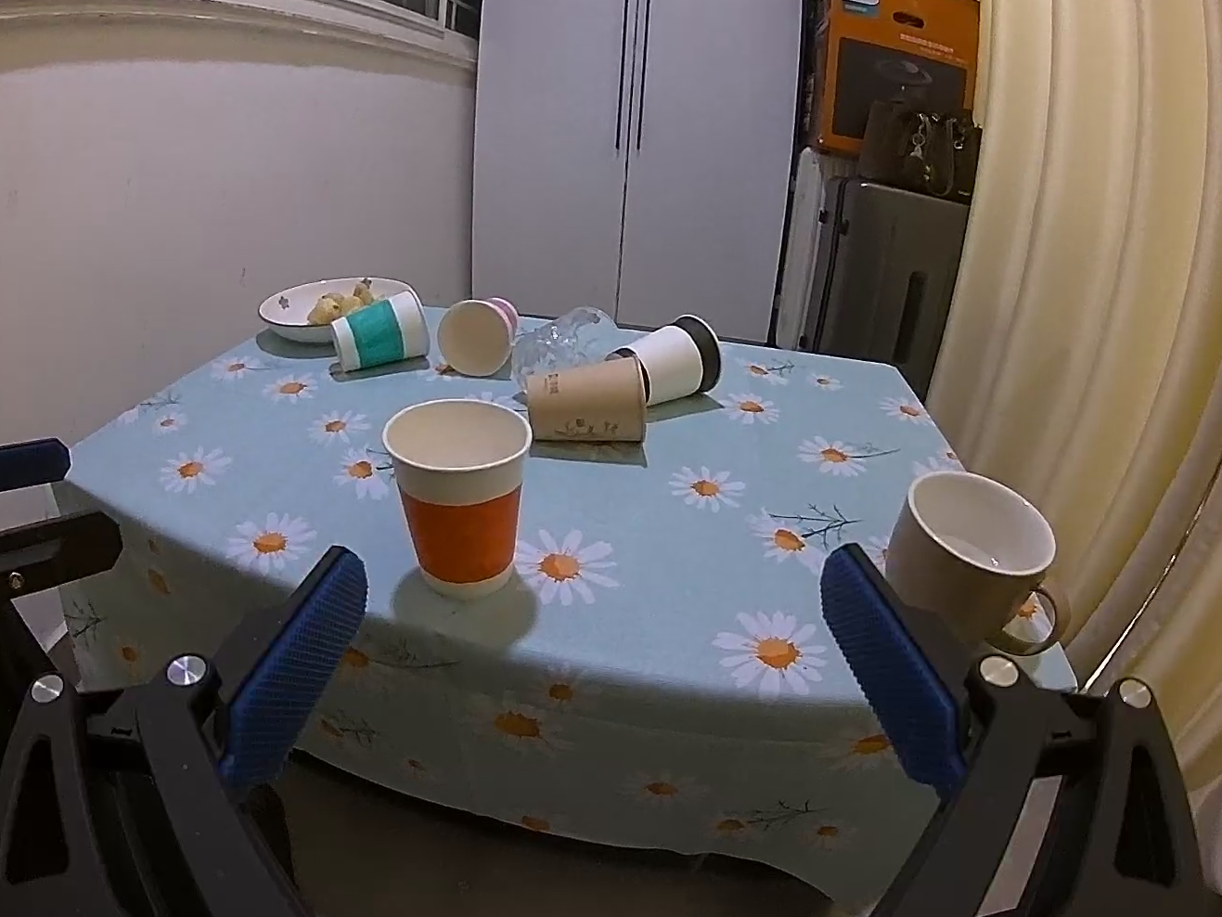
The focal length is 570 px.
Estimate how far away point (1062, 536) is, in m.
0.752
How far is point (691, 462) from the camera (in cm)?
43.2
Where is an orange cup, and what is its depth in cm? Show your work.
Position in the image: (469, 435)
Opposite edges: (434, 588), (462, 399)
Span in pixels = sqrt((462 - 434)**2 + (588 - 399)**2) = 191 px
Physical span ~ 10.4 cm
Distance from the camera = focal length * physical span / span in pixels = 570 * 10.4 / 191 = 31.0 cm
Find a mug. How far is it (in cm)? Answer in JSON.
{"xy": [985, 544], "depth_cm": 28.7}
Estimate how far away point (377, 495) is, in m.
0.371
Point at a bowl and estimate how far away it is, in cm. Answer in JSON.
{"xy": [289, 305], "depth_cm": 67.7}
